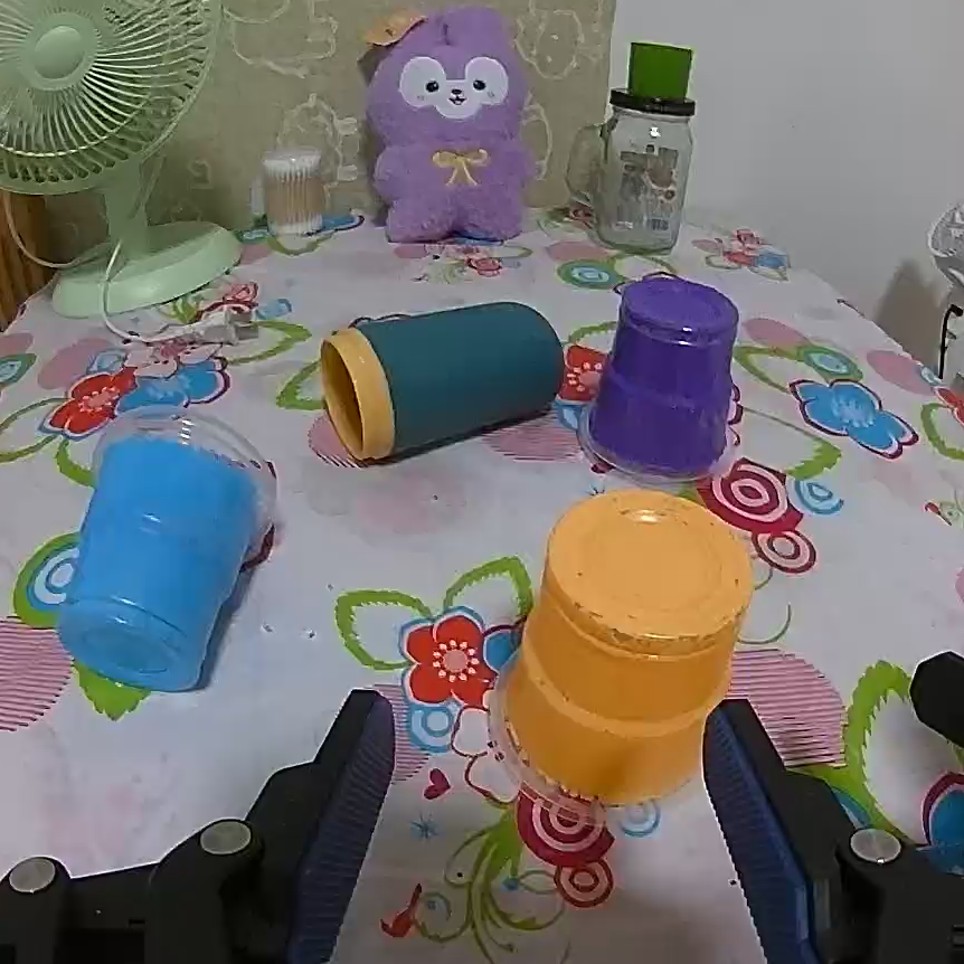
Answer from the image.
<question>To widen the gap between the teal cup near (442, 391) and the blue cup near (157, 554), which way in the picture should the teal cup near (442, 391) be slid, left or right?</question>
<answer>Right.</answer>
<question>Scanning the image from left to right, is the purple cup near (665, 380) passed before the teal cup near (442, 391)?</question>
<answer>No.</answer>
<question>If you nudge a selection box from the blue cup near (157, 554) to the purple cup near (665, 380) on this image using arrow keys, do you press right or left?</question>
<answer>Right.</answer>
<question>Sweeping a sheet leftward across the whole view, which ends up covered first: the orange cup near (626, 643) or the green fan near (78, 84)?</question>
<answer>The orange cup.</answer>
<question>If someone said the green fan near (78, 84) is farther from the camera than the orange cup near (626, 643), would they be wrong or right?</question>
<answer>Right.</answer>
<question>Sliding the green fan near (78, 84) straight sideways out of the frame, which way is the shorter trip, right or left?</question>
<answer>Left.</answer>
